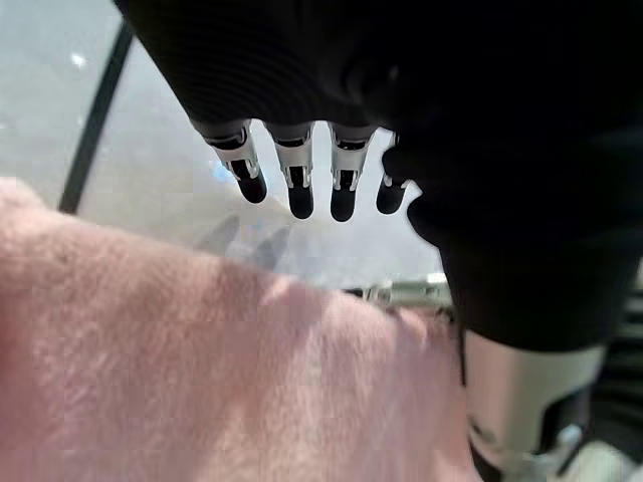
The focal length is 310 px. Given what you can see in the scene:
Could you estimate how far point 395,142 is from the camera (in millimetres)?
72

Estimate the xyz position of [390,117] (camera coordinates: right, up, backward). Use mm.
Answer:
(12, 27, -60)

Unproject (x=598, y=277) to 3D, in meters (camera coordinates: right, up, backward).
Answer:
(0.045, -0.003, -0.052)

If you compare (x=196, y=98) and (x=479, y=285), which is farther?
(x=196, y=98)

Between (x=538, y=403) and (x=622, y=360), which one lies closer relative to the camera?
(x=538, y=403)

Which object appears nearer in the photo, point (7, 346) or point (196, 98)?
point (196, 98)

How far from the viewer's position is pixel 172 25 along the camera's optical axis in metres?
0.062

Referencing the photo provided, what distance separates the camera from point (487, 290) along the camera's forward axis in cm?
6.0

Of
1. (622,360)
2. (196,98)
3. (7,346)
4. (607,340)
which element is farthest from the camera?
(622,360)

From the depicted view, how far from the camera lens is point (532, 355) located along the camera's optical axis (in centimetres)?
6.1

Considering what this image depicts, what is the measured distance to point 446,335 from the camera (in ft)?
0.580

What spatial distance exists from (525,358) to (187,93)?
0.102 meters

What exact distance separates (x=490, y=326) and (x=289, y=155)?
4.60 inches

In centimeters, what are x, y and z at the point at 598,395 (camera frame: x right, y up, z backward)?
(13.6, -6.8, -15.4)

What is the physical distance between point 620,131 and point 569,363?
42 millimetres

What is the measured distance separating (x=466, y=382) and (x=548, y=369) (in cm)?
2.0

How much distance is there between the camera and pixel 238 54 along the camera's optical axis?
0.068 meters

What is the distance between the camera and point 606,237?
0.162 ft

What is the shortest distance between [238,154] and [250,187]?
0.020 m

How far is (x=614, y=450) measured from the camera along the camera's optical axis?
0.508ft

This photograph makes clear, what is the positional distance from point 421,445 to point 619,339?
11.3 cm

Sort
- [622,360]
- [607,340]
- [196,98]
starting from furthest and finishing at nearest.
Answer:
1. [622,360]
2. [196,98]
3. [607,340]

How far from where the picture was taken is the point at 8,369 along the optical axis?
123 millimetres
